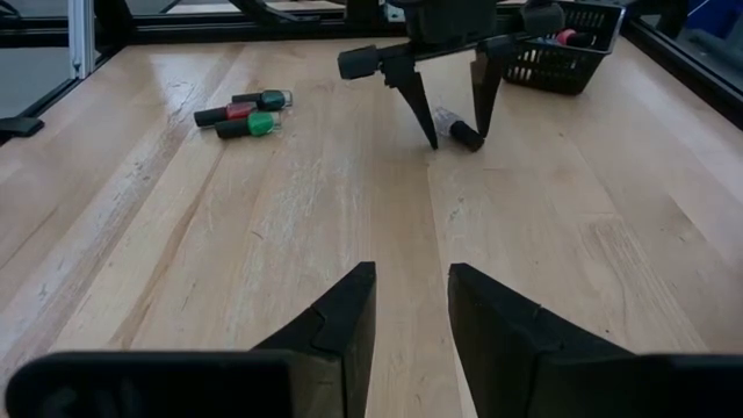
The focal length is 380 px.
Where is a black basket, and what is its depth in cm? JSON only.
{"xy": [550, 67], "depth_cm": 39.1}
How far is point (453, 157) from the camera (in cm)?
33.5
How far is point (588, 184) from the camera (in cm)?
30.4
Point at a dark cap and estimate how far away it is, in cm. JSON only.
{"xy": [230, 128], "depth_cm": 36.2}
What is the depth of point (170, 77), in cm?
47.3
